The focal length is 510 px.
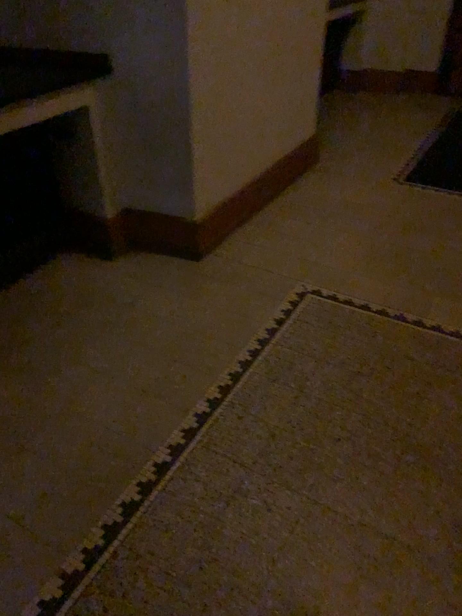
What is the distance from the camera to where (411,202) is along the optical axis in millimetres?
3287

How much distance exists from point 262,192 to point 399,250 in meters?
0.93

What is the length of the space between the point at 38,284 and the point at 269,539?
1666mm

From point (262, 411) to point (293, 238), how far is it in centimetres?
132

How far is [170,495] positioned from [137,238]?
1546mm

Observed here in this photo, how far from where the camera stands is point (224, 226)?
2.86 metres

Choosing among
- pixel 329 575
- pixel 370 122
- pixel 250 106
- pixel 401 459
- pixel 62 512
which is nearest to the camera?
pixel 329 575

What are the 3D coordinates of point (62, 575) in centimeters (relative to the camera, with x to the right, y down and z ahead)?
(-45, 73, 135)

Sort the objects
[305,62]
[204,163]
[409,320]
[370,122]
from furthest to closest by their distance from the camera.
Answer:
[370,122], [305,62], [204,163], [409,320]

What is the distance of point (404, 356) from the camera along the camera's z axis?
6.85 feet

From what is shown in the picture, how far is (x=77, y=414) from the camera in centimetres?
183

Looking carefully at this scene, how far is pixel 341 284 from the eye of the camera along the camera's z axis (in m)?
2.52

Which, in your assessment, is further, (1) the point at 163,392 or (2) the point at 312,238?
(2) the point at 312,238

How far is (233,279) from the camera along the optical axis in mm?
2551

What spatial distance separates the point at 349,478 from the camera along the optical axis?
5.30 feet

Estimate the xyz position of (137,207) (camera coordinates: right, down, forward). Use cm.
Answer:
(-49, -50, 268)

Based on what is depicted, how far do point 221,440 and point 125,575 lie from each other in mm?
520

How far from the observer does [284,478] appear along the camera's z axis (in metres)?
1.61

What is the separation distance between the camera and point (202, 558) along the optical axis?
1.40 metres

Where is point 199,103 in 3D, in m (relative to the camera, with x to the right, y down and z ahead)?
(-0.14, -0.92, 2.36)

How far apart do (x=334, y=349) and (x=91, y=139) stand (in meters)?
1.47

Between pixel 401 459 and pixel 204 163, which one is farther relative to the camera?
pixel 204 163

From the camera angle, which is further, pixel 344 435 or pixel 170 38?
pixel 170 38
